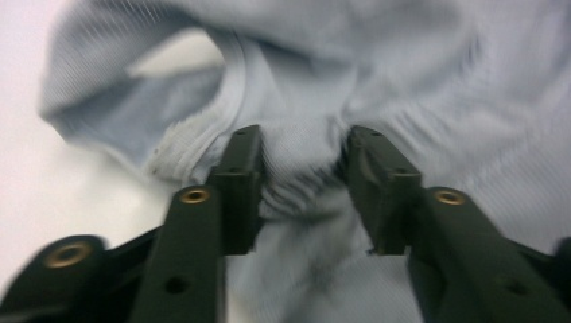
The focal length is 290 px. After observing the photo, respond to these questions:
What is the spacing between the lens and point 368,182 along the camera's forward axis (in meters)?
0.088

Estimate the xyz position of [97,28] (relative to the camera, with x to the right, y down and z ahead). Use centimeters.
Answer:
(-7.4, -5.2, 11.4)

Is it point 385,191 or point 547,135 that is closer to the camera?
point 385,191

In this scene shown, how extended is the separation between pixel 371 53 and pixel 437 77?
0.110ft

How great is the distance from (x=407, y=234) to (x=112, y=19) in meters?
0.132

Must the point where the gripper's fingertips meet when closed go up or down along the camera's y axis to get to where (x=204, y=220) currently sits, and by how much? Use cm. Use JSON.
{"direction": "down", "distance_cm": 1.8}

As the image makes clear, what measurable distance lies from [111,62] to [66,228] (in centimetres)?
8.0

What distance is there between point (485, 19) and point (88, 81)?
181mm

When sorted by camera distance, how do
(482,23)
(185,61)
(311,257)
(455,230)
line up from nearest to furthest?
(455,230) < (311,257) < (482,23) < (185,61)

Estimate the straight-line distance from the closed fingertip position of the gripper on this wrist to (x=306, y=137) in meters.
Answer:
0.008

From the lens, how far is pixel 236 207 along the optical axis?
8.1 centimetres

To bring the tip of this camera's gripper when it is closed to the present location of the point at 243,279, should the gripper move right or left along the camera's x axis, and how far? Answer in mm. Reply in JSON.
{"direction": "left", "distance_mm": 20}

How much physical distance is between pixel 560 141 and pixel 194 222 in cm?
14.4

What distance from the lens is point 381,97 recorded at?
13.2cm

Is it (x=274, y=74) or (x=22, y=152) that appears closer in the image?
(x=274, y=74)

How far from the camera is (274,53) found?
0.423ft

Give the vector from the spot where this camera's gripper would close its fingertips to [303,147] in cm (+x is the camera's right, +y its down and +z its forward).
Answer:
(0.2, -0.1, 0.2)

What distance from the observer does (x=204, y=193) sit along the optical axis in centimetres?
7.6

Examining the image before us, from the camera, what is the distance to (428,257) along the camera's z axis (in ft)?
0.225

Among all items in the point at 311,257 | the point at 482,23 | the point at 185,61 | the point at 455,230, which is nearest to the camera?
the point at 455,230

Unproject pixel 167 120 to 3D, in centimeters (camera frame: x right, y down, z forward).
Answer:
(-5.2, -1.8, 12.8)

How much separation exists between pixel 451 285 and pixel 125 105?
135 mm

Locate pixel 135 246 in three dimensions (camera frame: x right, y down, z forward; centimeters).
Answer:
(-3.4, 1.9, 6.6)

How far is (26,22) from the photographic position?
21.6 centimetres

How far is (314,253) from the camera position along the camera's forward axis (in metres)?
0.110

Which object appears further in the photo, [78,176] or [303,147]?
[78,176]

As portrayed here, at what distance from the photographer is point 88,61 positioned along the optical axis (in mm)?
116
